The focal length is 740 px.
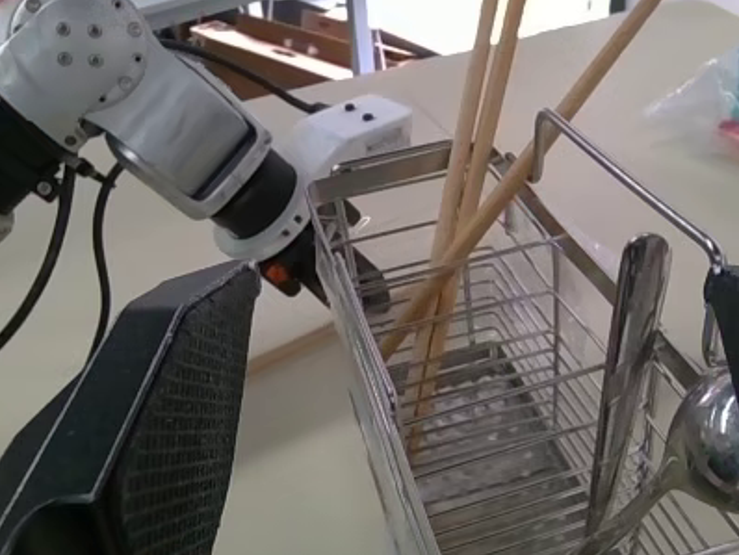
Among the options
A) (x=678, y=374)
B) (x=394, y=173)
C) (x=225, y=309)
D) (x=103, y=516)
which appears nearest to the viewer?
(x=103, y=516)

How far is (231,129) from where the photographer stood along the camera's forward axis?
1.042 ft

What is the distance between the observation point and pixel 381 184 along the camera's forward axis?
28.9 cm

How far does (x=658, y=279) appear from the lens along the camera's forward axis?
191 mm

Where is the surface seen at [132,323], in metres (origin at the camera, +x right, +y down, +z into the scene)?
(-0.024, 0.005, 0.074)

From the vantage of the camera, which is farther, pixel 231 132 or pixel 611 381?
pixel 231 132

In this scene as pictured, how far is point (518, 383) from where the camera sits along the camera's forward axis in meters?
0.353

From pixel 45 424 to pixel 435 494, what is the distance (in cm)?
28.9

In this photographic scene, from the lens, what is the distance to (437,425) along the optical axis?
0.345 meters

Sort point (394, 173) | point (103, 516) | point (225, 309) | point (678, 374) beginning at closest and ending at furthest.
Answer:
point (103, 516)
point (225, 309)
point (678, 374)
point (394, 173)

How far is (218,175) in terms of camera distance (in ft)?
1.062

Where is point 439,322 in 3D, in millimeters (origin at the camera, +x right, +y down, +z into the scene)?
(30, 19, 312)

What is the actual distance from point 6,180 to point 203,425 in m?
0.264

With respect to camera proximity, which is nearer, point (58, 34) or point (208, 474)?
point (208, 474)

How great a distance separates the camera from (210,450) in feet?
0.258

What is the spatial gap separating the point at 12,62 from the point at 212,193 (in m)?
0.094

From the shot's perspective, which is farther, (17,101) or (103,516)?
(17,101)

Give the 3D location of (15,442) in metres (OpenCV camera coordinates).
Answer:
(-0.030, 0.014, 0.062)

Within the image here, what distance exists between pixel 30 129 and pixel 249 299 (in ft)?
0.772

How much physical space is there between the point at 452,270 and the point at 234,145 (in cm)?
11.0

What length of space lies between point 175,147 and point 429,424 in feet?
0.559

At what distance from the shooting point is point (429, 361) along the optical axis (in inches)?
12.62

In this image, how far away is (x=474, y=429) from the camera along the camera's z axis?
1.151ft
